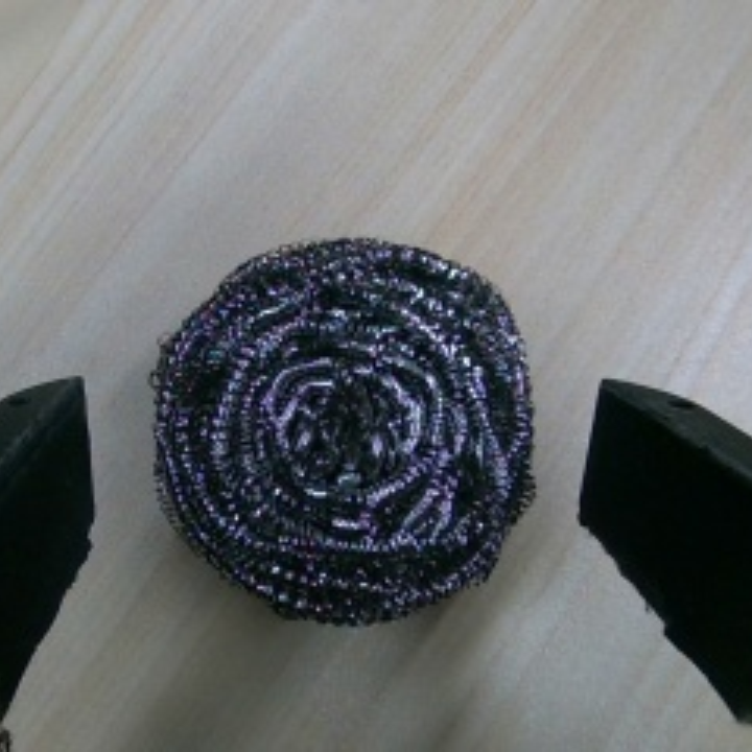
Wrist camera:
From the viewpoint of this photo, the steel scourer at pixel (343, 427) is 9.2 centimeters away.
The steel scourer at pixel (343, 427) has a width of 5.4 centimeters.
